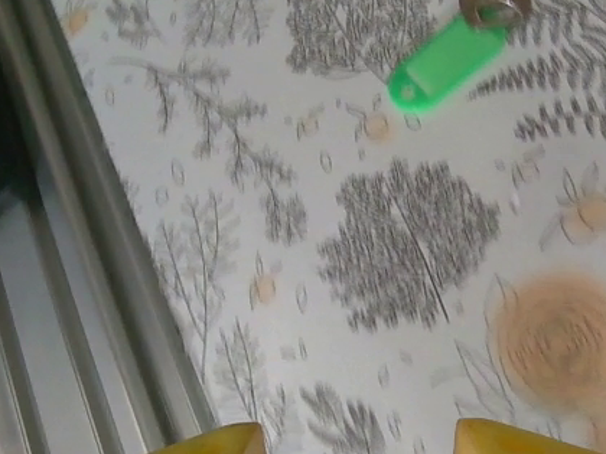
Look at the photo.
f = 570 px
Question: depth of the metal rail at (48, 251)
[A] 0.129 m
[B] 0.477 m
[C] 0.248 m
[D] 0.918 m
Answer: [C]

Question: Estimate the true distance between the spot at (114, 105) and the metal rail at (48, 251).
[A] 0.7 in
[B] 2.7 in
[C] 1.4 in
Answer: [B]

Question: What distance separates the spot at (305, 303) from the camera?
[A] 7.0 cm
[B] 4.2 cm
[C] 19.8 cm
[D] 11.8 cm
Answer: [C]

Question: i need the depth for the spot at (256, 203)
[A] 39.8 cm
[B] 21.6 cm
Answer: [B]

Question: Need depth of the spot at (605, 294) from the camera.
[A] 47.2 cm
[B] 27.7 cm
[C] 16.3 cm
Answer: [C]

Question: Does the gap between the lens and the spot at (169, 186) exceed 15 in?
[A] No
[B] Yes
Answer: [A]

